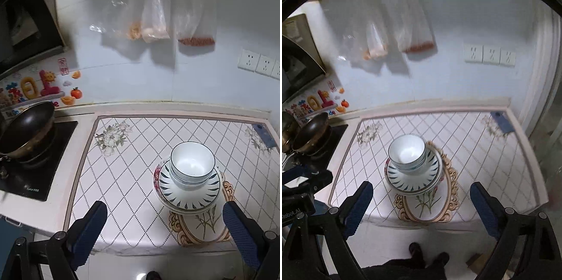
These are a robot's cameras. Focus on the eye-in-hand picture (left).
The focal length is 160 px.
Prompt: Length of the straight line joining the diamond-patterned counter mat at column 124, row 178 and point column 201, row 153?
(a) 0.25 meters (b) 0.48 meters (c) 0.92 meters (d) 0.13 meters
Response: a

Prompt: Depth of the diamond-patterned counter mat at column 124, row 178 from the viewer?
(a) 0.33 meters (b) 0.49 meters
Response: b

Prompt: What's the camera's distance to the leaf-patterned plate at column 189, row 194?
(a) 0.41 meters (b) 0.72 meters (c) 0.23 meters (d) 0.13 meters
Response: a

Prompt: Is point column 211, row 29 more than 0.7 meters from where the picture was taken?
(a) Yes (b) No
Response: b

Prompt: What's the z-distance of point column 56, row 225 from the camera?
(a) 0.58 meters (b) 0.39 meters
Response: b

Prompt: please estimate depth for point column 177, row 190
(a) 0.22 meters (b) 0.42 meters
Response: b

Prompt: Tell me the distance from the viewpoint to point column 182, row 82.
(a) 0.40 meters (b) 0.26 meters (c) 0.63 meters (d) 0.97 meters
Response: c

